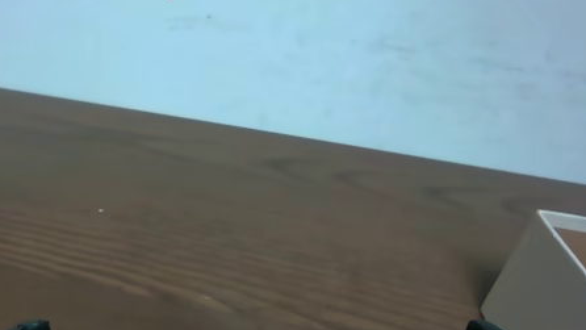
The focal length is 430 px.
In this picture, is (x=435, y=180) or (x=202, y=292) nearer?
(x=202, y=292)

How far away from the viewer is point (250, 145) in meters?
0.574

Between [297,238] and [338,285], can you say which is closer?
[338,285]

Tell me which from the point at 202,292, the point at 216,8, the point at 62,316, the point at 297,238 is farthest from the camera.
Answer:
the point at 216,8

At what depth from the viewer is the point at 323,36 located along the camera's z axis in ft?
1.822

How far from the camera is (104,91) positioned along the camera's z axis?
60.2 cm

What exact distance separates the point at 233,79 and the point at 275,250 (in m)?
0.285

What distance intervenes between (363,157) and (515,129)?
20.3cm

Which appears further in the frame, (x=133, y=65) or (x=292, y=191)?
(x=133, y=65)

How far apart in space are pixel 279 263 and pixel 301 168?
185mm

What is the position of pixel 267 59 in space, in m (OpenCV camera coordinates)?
(-0.035, -0.138, 0.572)

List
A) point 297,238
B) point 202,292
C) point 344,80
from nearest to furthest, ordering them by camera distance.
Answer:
point 202,292
point 297,238
point 344,80

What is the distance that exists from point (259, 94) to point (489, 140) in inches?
12.57

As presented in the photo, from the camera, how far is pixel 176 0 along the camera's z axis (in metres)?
0.543

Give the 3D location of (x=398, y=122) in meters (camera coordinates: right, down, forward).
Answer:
(0.142, -0.056, 0.604)

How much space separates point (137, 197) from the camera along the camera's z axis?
0.420 m

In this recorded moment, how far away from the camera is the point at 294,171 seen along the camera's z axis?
1.739 ft

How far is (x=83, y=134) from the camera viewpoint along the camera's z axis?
521mm

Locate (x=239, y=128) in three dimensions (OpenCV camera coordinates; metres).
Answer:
(-0.078, -0.052, 0.616)

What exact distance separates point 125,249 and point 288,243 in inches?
5.80

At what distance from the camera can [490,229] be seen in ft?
1.595

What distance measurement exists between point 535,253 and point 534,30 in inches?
13.56

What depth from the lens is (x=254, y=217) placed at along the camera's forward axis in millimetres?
426
